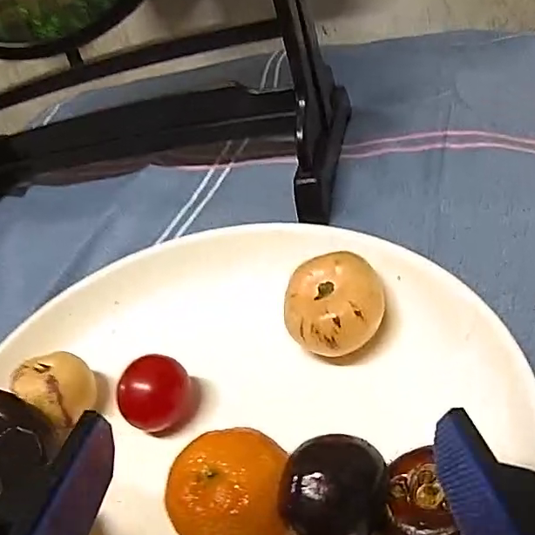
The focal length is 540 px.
(1) A shout from the camera bounces off each object. Which of the red tomato seen at x=155, y=396 or the dark purple plum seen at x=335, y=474 sends its echo back quicker?
Solution: the dark purple plum
(2) Slicing the image top to bottom at a point between the red tomato seen at x=155, y=396 and the dark purple plum, would the red tomato seen at x=155, y=396 be in the left or right half?
Solution: left
(3) Switching sharp focus from the tan round fruit seen at x=335, y=297 to the dark purple plum, should the focus distance move farther or nearer?
Solution: nearer
(4) Suppose a robot labels objects in order along a horizontal pass, and the tan round fruit seen at x=335, y=297 gets an earlier label than the red tomato seen at x=155, y=396. Did it start at the left or right?
Solution: right
(5) If you crop this photo a little at a time from the top edge, which of the tan round fruit seen at x=335, y=297 or the dark purple plum gets cut off first?
Solution: the tan round fruit
